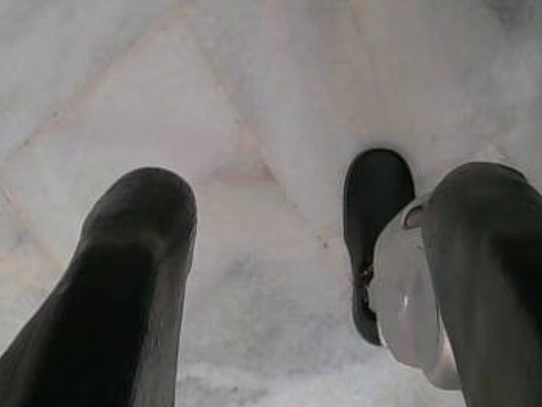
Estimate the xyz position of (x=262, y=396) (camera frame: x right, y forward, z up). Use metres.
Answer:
(-0.009, 0.638, -0.196)

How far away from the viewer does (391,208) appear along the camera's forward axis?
564 mm

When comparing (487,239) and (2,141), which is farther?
(2,141)

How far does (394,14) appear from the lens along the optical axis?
22.78 inches

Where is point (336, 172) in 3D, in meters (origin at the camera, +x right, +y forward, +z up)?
(0.063, 0.603, 0.030)

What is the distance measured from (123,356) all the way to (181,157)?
0.56 m

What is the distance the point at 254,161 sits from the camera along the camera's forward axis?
60.6 cm

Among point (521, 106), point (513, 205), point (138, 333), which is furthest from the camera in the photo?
point (521, 106)

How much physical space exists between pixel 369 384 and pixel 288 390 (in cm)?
8.1

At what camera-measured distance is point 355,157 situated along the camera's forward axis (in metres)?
0.60

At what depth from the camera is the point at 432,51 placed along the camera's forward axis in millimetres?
582

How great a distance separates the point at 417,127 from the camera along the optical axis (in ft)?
1.94

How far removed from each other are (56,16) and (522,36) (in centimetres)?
44.5

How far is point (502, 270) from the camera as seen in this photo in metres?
0.07

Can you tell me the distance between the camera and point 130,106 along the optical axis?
605mm

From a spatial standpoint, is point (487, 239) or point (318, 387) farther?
point (318, 387)

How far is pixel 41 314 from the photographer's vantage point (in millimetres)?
67

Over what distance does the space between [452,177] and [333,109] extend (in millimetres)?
503

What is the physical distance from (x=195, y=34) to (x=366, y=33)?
16.2cm

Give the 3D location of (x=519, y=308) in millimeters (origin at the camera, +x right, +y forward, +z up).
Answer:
(27, 69, -12)

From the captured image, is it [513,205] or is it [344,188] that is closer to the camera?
[513,205]

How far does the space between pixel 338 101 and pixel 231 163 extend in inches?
4.69

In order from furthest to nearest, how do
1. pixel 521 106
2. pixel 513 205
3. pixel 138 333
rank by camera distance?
pixel 521 106
pixel 513 205
pixel 138 333
